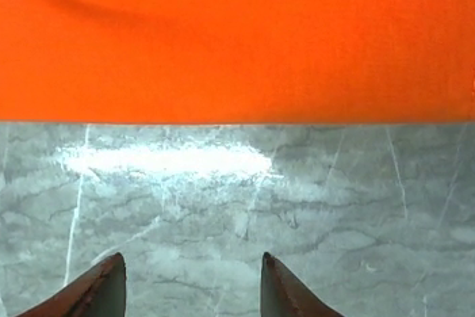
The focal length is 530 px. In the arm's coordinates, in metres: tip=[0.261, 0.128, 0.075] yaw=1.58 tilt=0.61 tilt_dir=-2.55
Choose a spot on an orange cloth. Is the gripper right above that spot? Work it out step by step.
Orange cloth: at (112, 2)
Where the gripper would land: (257, 193)
Offset right in the image ≈ -0.050 m
Offset up in the image ≈ 0.069 m
Image right, in the arm's axes = (cos(yaw), sin(yaw)) = (cos(1.58), sin(1.58)) = (-0.009, 1.000)
Image up, in the arm's axes = (-sin(yaw), cos(yaw)) = (-1.000, -0.009)
Move = offset right × image right + offset up × image up = -0.050 × (-0.009, 1.000) + 0.069 × (-1.000, -0.009) = (-0.069, -0.051) m
Goal = tip + move = (0.261, 0.128) + (-0.069, -0.051) = (0.192, 0.077) m
Length of the move = √((-0.069)² + (-0.051)²) = 0.086 m
Lined up (within 0.02 m)? 0.086 ≥ 0.02, so no
